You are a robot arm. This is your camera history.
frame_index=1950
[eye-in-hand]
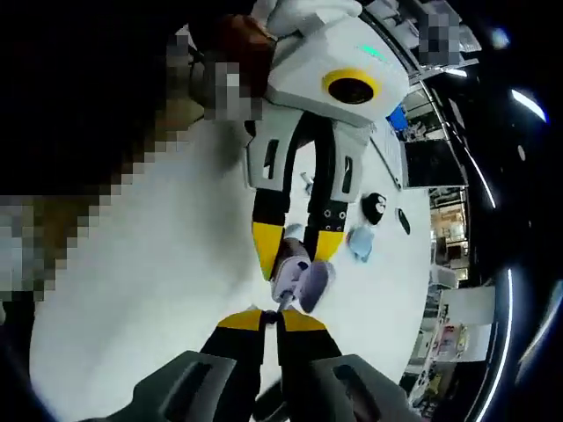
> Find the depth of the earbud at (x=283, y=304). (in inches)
approx. 5.1 in
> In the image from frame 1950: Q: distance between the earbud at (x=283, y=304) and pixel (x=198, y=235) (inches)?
approx. 3.7 in
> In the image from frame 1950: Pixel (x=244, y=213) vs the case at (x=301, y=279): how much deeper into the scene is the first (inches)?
approx. 2.3 in
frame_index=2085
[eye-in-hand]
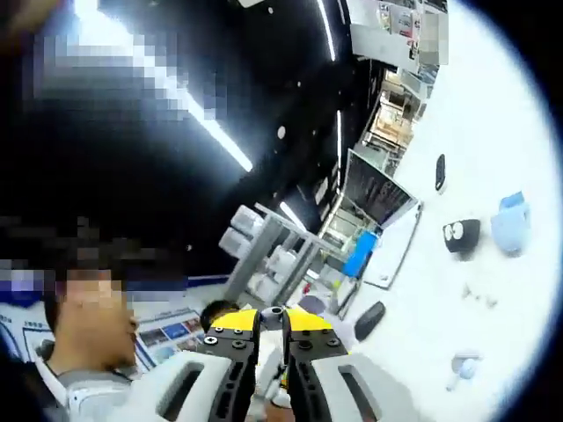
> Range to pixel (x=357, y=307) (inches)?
approx. 20.4 in
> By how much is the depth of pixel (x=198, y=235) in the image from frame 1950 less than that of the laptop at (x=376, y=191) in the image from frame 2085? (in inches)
14.8 in
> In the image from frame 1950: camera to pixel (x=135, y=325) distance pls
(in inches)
approx. 4.3 in
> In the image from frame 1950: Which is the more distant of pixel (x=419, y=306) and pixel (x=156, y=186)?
pixel (x=419, y=306)
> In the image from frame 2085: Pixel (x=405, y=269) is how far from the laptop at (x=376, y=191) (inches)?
approx. 11.5 in
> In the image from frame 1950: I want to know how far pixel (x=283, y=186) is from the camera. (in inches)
approx. 4.7 in
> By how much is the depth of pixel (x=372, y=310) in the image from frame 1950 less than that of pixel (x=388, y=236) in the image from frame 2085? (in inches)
10.1 in
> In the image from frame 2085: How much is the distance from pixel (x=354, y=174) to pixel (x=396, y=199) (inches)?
approx. 6.7 in
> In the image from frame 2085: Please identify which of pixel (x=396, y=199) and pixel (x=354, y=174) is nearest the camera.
pixel (x=396, y=199)
